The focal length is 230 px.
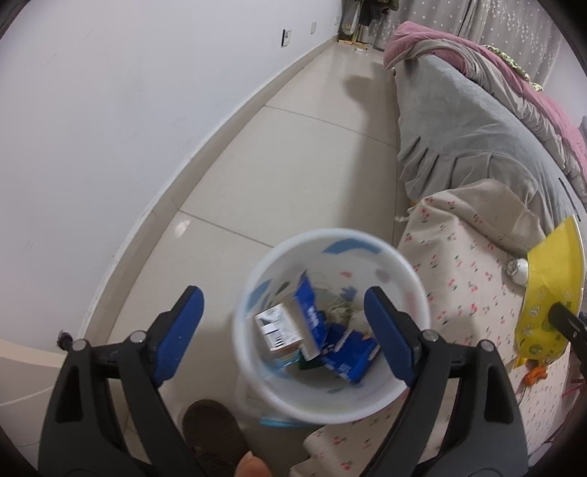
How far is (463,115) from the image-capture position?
1.004ft

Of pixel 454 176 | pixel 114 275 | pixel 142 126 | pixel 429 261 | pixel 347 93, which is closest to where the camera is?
pixel 429 261

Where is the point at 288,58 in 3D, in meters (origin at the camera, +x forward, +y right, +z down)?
(0.845, -0.015, -0.865)

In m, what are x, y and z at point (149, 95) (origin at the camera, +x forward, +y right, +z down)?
(0.312, -0.277, -0.276)

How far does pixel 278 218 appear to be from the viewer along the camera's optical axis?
1.925 ft

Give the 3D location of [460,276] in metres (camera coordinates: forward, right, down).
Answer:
(0.208, 0.192, 0.045)

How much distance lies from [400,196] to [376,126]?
1.280 ft

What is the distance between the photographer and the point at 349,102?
3.063 feet

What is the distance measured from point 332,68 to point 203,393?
1683mm

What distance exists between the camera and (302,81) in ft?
3.250

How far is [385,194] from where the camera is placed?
26.44 inches

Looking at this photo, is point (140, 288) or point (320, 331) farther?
point (140, 288)

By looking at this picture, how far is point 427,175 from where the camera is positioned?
42.2cm

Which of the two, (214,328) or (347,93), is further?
(347,93)

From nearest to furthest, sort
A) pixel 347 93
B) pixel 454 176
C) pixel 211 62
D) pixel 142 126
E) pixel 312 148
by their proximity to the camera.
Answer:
pixel 454 176
pixel 142 126
pixel 211 62
pixel 312 148
pixel 347 93

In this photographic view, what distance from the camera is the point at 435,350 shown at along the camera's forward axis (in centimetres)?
6.3

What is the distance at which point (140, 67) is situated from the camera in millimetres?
252

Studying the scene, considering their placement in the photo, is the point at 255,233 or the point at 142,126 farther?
the point at 255,233

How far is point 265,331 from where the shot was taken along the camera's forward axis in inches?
8.40

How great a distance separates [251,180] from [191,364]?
506mm

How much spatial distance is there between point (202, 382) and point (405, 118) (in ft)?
3.278

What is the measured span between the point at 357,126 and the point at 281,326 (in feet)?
2.833

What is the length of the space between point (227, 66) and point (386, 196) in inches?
24.48
